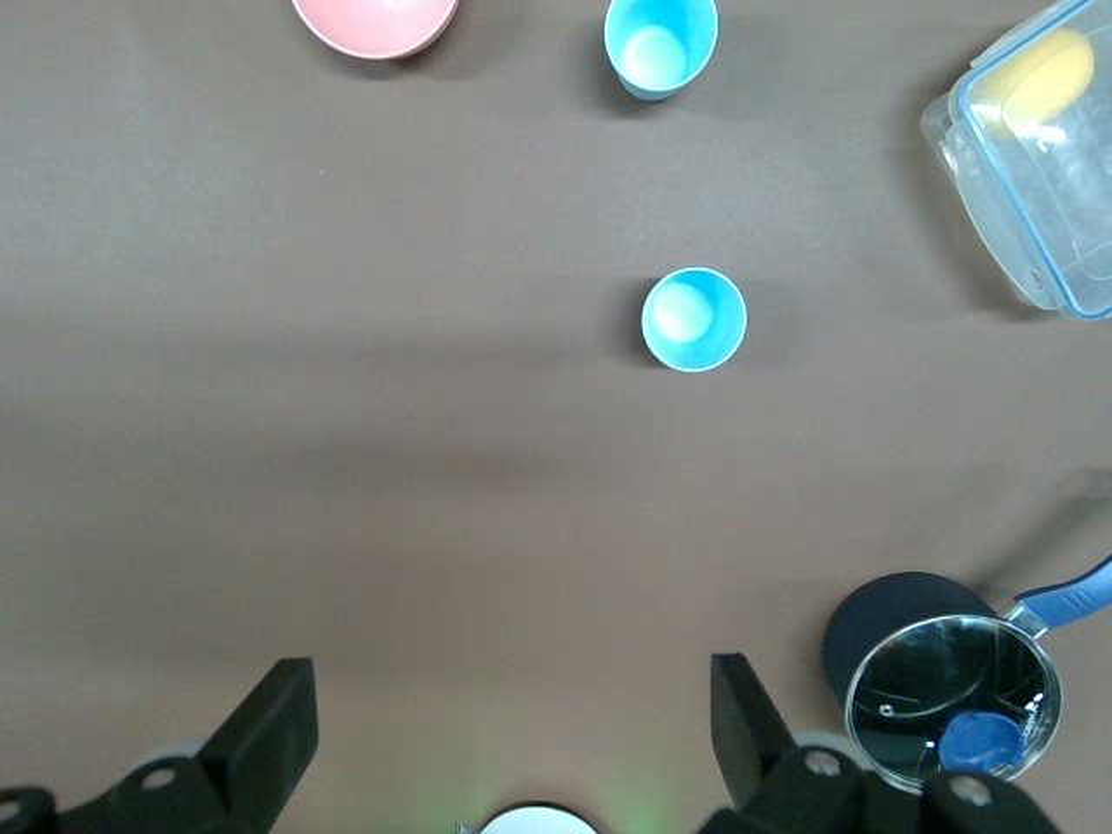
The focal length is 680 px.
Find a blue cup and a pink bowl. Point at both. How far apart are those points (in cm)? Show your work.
Blue cup: at (692, 317), depth ~ 55.7 cm
Pink bowl: at (379, 30), depth ~ 51.9 cm
Difference across the image ~ 33.2 cm
Depth difference = 55.7 - 51.9 = 3.8 cm
Total distance = sqrt(difference across the image**2 + depth difference**2) = sqrt(33.2**2 + 3.8**2) = 33.4 cm
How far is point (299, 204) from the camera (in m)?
0.571
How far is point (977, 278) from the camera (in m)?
0.543
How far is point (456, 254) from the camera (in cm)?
57.1
